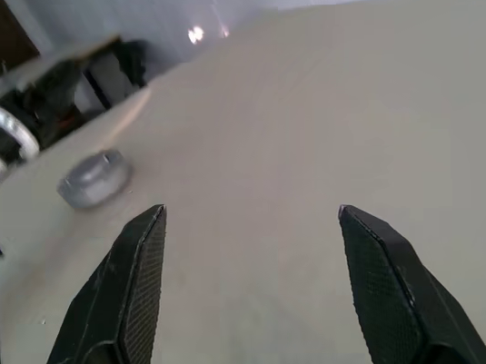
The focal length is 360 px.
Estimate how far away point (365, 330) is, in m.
0.086
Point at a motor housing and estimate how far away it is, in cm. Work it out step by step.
Location: (94, 180)
Edge pixels: (66, 200), (125, 159)
Size in pixels = sqrt((125 - 66)^2 + (200 - 159)^2) = 72 px
Physical size ≈ 9.2 cm
Distance from the camera = focal length * physical size / size in pixels = 360 * 9.2 / 72 = 46.0 cm
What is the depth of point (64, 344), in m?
0.063
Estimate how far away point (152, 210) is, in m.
0.100
